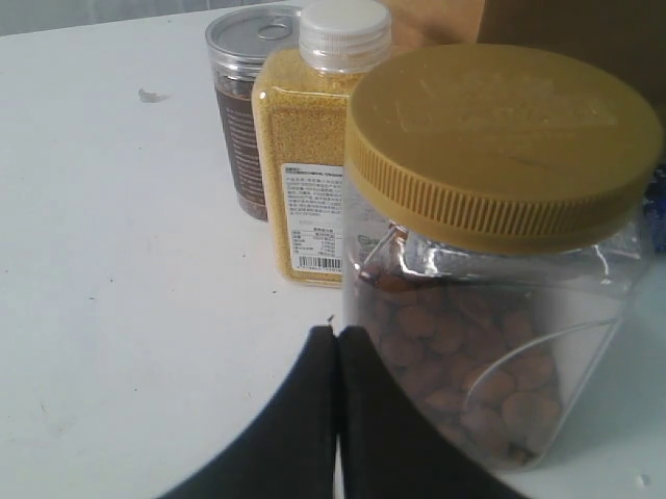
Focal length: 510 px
* **more distant: the surface at 167,483 or the surface at 185,264:** the surface at 185,264
* **which nearer the surface at 241,114 vs the surface at 648,462:** the surface at 648,462
* **range the surface at 241,114 to the surface at 167,483:** 19.2 cm
* **3D distance between the surface at 648,462 and the surface at 361,145:** 20.1 cm
* **which nearer the surface at 209,306 vs the surface at 361,145:** the surface at 361,145
